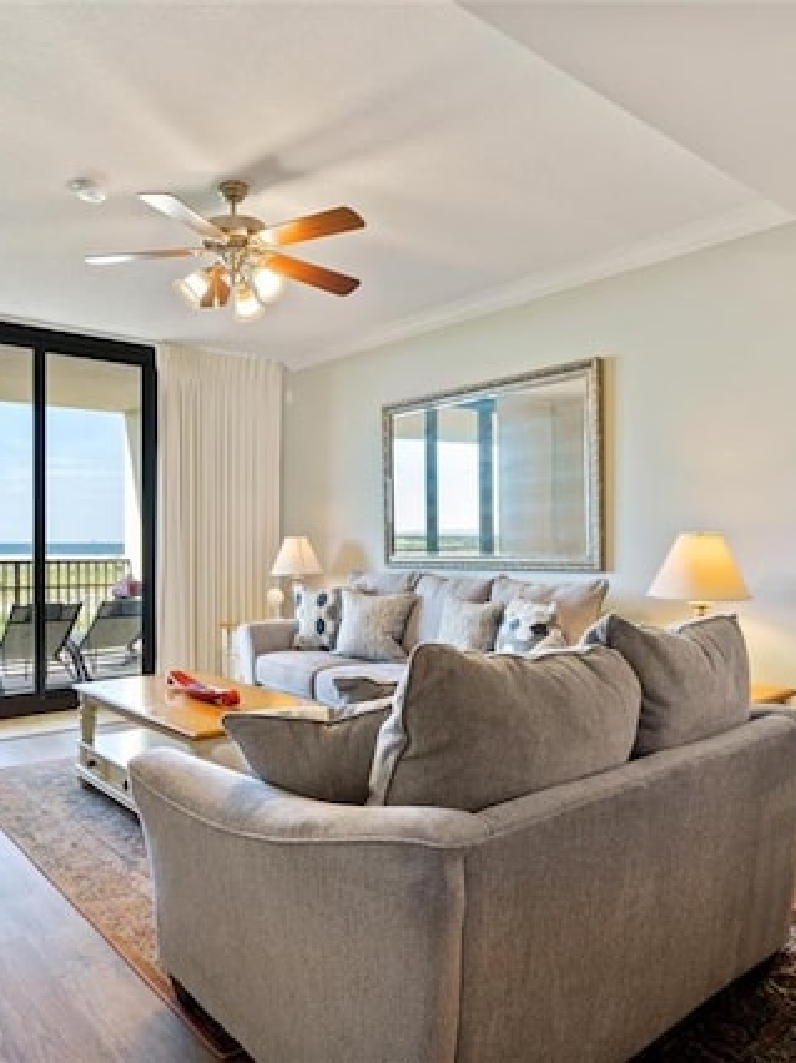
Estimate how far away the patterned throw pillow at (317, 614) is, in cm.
489.8
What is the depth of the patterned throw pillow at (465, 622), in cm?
401.2
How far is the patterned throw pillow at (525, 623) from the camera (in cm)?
369.2
